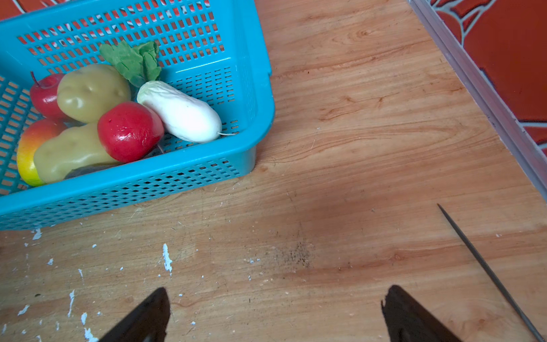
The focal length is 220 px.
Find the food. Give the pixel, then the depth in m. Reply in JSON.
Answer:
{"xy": [128, 132], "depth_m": 0.227}

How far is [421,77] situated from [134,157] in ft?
1.174

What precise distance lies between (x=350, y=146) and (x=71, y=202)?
11.31 inches

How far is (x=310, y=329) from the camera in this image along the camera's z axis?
0.194 meters

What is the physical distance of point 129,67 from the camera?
32.0 cm

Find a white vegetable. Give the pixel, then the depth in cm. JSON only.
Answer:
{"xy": [180, 111], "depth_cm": 25.1}

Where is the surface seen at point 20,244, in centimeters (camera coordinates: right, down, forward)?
(-30.0, 8.2, 27.3)

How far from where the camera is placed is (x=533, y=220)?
20.2cm

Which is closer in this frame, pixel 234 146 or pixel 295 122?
pixel 234 146

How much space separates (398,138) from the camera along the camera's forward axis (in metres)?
0.257

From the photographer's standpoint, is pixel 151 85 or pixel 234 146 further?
pixel 151 85

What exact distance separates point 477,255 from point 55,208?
0.393 m

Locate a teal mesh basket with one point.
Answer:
[249, 79]

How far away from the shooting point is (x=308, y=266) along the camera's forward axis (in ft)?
0.706

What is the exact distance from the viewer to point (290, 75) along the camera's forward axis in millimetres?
323

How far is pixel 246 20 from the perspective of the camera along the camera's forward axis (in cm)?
21.5

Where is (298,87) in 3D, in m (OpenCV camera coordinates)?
(0.035, -0.110, 0.312)

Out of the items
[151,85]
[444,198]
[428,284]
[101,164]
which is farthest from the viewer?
[151,85]

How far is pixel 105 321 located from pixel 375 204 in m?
0.288

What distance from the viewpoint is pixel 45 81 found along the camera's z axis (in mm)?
312
